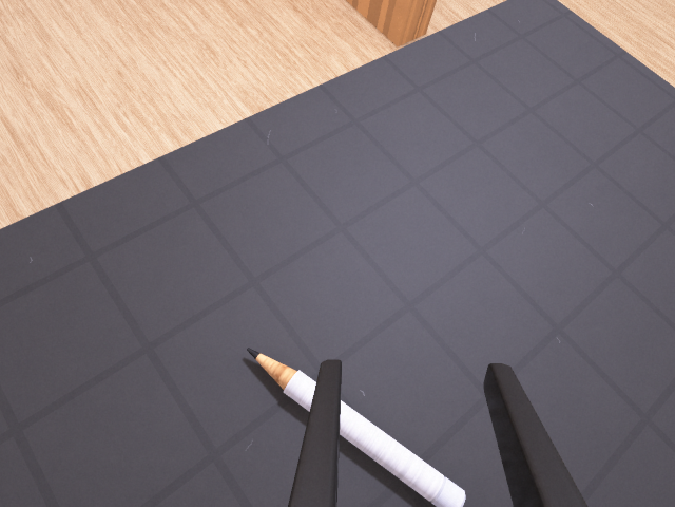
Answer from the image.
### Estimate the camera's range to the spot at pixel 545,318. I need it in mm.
Roughly 206 millimetres.

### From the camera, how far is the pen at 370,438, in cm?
That's 16.3 centimetres.

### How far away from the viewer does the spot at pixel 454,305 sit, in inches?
The camera is 8.0 inches from the spot at pixel 454,305.

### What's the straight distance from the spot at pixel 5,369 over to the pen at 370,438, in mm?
Around 137 millimetres, point to point.

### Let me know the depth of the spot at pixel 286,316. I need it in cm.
The camera is 19.2 centimetres from the spot at pixel 286,316.

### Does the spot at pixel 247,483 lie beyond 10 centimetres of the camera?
Yep.

